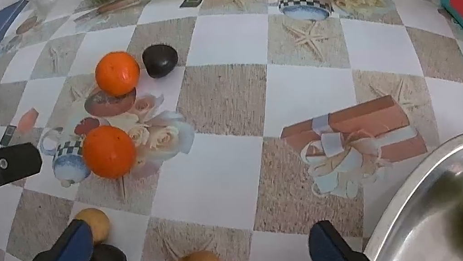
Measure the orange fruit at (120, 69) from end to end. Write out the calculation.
Physical size ≈ 3.5 cm
Opposite edges: (103, 90), (131, 56)
Size in pixels = √((131 − 103)² + (90 − 56)²) = 44 px
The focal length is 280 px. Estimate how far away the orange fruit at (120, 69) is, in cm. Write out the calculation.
Depth = focal length × physical size / size in pixels = 280 × 3.5 / 44 = 22.3 cm
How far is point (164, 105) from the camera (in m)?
0.21
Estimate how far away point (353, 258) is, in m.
0.08
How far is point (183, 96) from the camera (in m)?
0.21
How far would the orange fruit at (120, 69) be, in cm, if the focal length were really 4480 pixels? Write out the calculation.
Depth = focal length × physical size / size in pixels = 4480 × 3.5 / 44 = 356.4 cm
